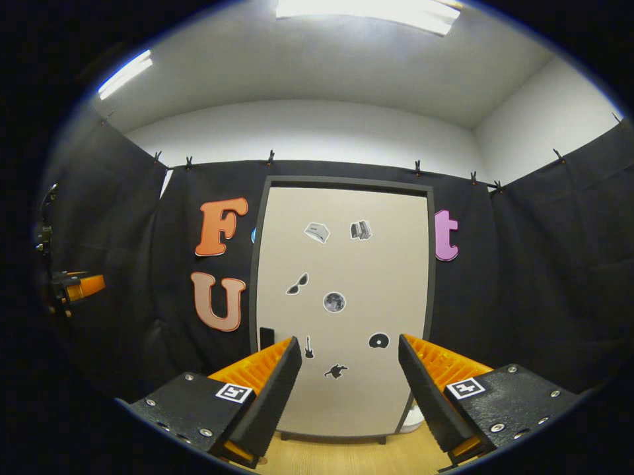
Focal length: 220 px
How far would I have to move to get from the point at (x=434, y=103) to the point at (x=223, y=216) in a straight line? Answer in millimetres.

About 2151 mm

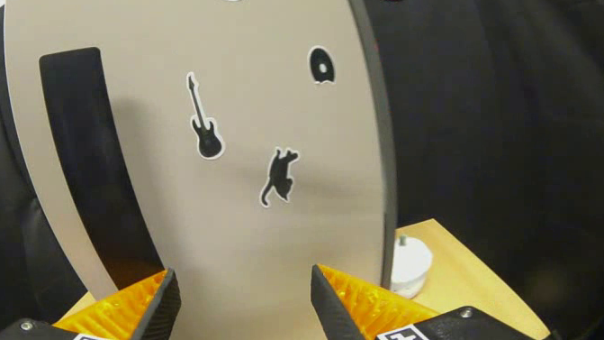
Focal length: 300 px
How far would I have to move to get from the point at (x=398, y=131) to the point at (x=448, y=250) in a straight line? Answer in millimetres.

About 497 mm

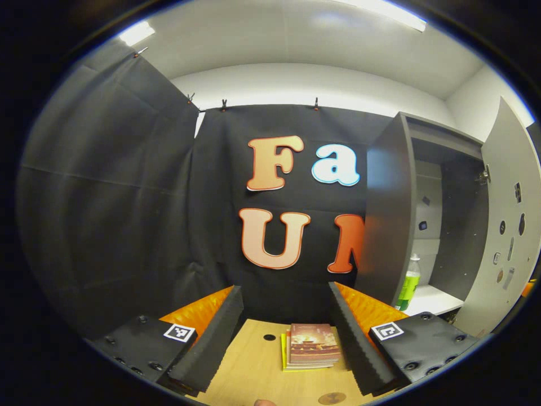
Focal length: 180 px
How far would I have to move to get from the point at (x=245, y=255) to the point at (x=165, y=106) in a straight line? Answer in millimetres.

About 982 mm

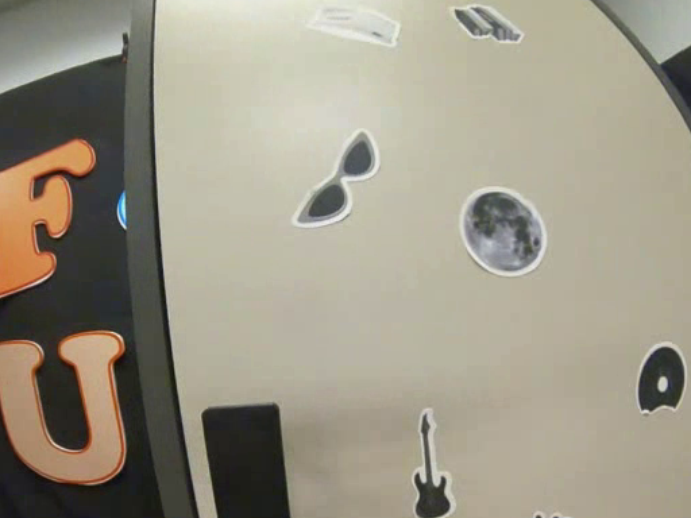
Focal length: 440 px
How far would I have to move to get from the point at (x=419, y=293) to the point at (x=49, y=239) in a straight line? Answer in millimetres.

About 772 mm

